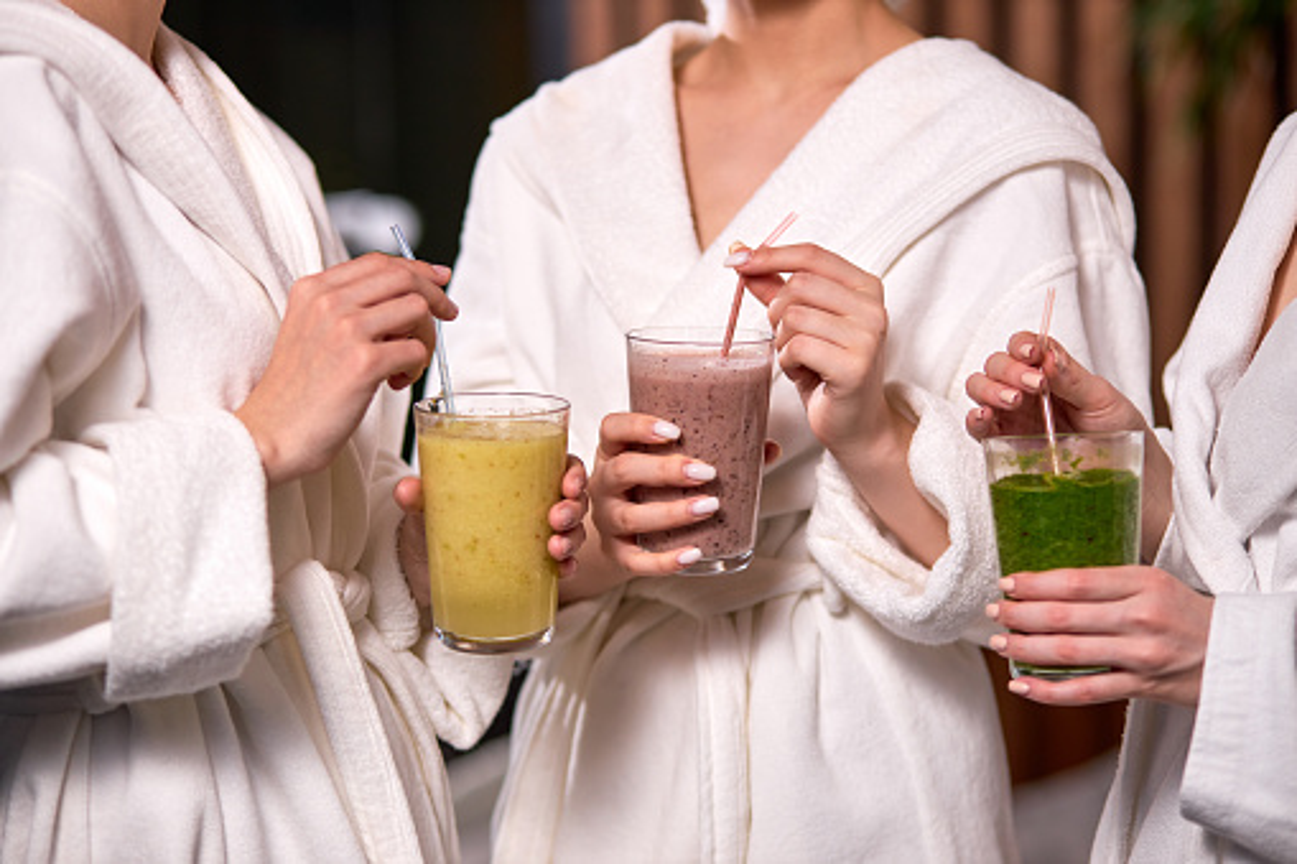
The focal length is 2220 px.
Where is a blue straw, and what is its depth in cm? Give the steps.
Position in the image: (437, 327)
Endpoints: (398, 225), (454, 411)
Size in pixels = sqrt((454 - 398)^2 + (411 - 225)^2) = 194 px
True size: about 10.9 cm
Depth = focal length * true size / size in pixels = 2220 * 10.9 / 194 = 124.7 cm
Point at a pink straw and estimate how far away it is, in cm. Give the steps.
Position in the image: (1046, 381)
Endpoints: (1051, 286), (1056, 472)
Size in pixels = sqrt((1056 - 1051)^2 + (472 - 286)^2) = 186 px
True size: about 10.1 cm
Depth = focal length * true size / size in pixels = 2220 * 10.1 / 186 = 120.5 cm
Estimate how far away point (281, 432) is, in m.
1.158
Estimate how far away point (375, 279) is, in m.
1.173
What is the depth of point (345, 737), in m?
1.222
